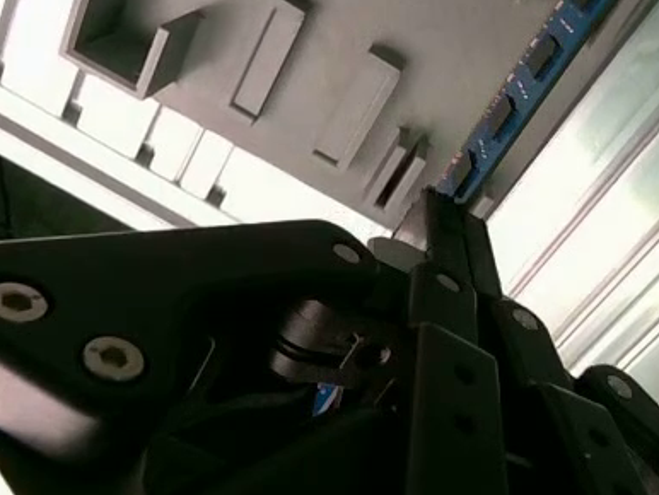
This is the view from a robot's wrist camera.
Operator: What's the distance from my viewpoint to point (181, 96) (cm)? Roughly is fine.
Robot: 33 cm
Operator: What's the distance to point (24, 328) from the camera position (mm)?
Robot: 73 mm
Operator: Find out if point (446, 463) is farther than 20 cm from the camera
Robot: Nope
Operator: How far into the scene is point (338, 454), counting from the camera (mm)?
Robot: 78 mm
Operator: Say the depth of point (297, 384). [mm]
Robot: 109 mm
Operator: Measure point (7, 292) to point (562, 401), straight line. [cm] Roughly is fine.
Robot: 7 cm
